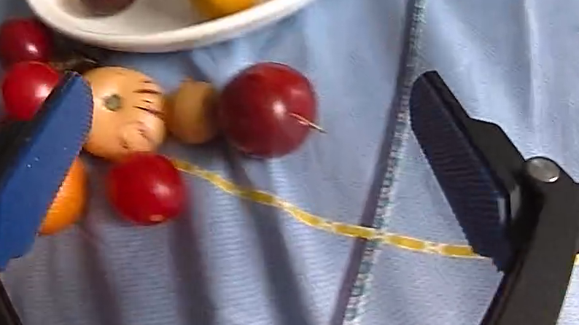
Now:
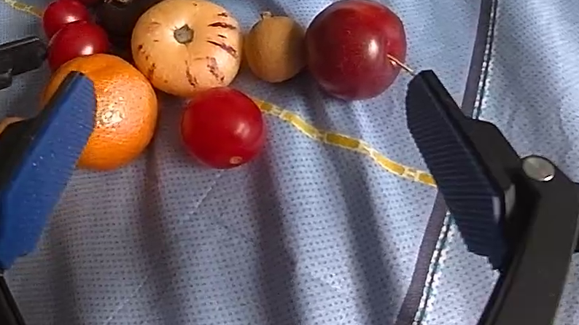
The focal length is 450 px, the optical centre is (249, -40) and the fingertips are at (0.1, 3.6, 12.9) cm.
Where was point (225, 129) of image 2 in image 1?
[149, 190]
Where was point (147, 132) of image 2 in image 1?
[83, 193]
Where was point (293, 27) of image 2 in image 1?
[208, 93]
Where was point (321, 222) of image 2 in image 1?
[241, 272]
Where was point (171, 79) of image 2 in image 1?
[103, 143]
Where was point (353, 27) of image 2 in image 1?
[261, 91]
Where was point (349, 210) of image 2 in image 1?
[268, 261]
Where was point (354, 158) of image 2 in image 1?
[270, 212]
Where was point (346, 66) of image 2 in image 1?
[258, 128]
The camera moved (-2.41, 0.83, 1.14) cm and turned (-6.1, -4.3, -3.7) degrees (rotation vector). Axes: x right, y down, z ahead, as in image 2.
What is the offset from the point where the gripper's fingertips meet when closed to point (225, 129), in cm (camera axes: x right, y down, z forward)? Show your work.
Match in image 1: (149, 190)
Lens distortion: too large to triangulate
Estimated depth: about 14.8 cm
Right of the camera: about -0.8 cm
Down from the camera: about 5.9 cm
From the fingertips = (right, down, depth) - fingertips = (-0.8, 5.9, 14.8) - (0.1, 3.6, 12.9) = (-0.9, 2.3, 1.9) cm
Between the fingers? no
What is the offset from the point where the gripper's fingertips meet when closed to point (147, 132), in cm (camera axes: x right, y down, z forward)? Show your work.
Match in image 1: (83, 193)
Lens distortion: too large to triangulate
Estimated depth: about 16.0 cm
Right of the camera: about -3.9 cm
Down from the camera: about 6.6 cm
From the fingertips = (right, down, depth) - fingertips = (-3.9, 6.6, 16.0) - (0.1, 3.6, 12.9) = (-4.0, 3.0, 3.1) cm
Between the fingers? no
